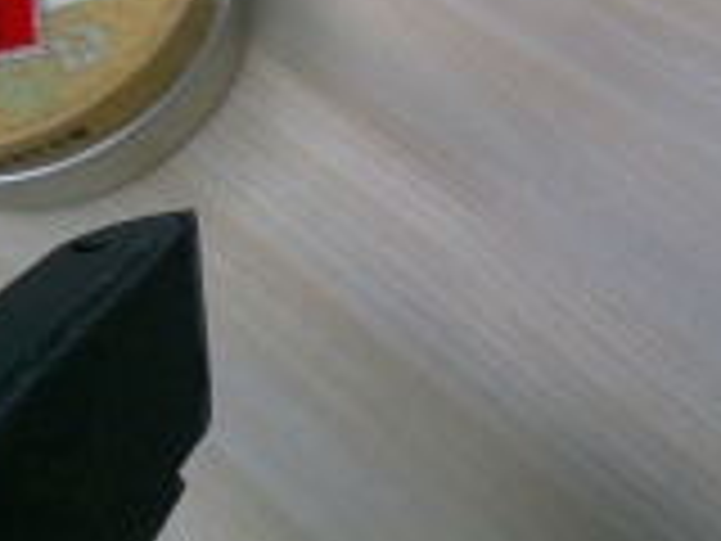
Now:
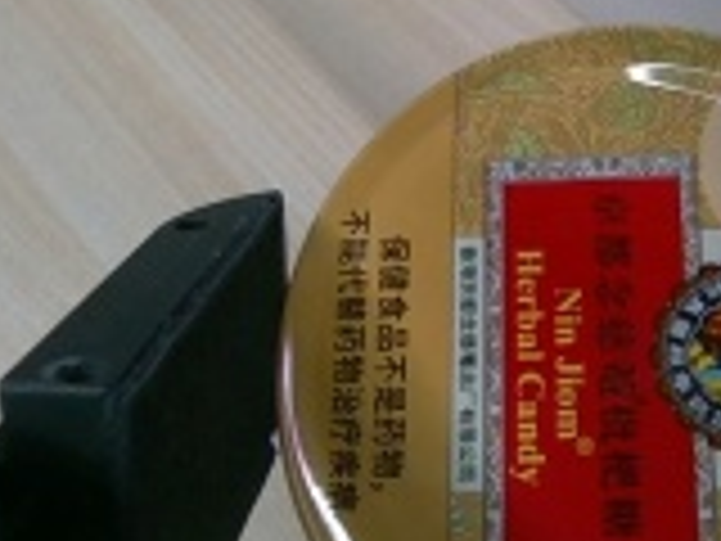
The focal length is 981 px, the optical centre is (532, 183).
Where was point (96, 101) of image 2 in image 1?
out of view
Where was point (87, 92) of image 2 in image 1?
out of view
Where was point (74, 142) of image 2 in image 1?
out of view
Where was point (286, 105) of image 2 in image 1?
out of view
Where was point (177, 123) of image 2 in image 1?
out of view
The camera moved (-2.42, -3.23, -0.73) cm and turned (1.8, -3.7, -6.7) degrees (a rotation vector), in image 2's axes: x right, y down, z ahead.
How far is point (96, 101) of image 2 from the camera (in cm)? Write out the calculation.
Same point in image 1: out of view, so can't triangulate
Depth by eye: about 19.7 cm
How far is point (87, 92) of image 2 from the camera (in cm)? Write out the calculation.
Same point in image 1: out of view, so can't triangulate
Depth by eye: about 19.8 cm
